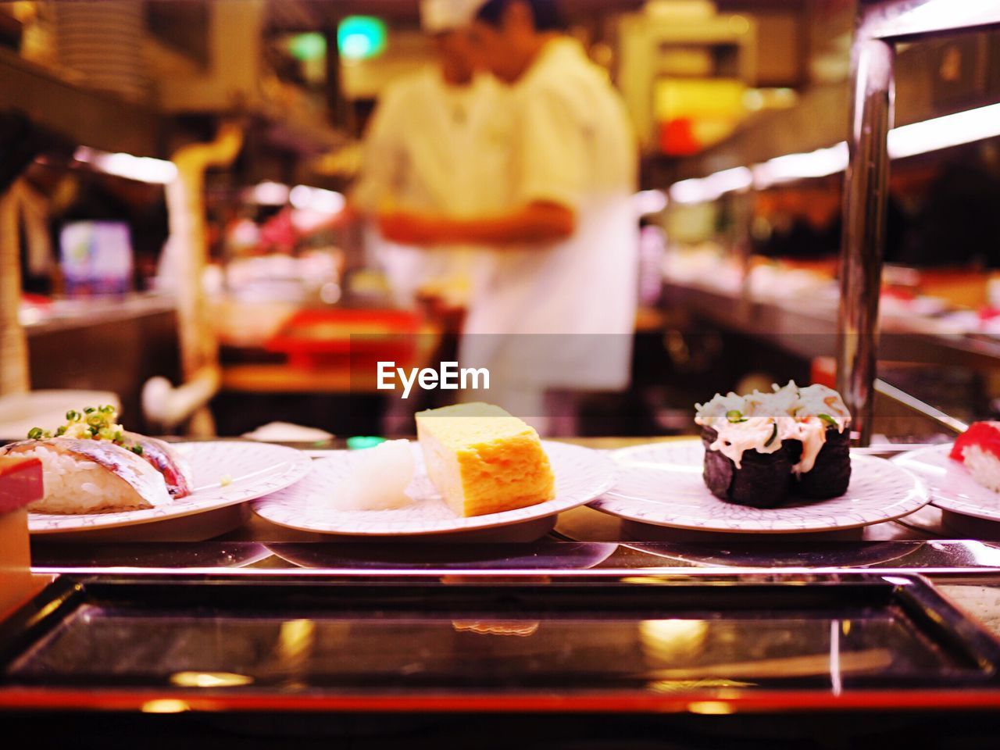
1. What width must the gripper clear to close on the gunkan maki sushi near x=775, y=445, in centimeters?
approximately 6.1 cm
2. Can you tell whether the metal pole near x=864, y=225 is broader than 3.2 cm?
no
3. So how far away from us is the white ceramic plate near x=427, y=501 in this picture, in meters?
approximately 0.580 m
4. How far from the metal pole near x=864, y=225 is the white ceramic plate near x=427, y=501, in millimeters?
approximately 249 mm
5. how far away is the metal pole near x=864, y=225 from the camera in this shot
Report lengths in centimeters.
approximately 64.1 cm
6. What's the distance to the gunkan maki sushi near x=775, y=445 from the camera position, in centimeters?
approximately 56.3 cm
